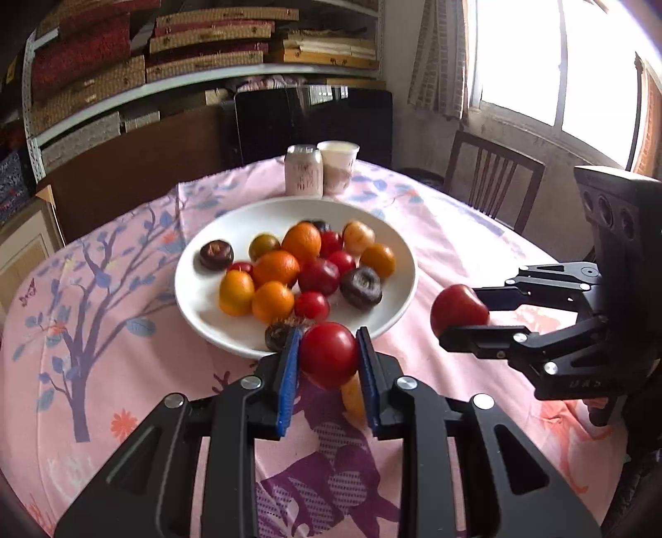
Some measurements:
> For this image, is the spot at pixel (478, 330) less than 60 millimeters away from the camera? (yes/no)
No
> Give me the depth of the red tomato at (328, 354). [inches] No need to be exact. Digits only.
4
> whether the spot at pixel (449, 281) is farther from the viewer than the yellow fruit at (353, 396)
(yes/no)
Yes
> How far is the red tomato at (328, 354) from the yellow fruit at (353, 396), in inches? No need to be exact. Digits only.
3
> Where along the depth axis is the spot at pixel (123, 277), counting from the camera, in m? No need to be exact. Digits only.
0.27
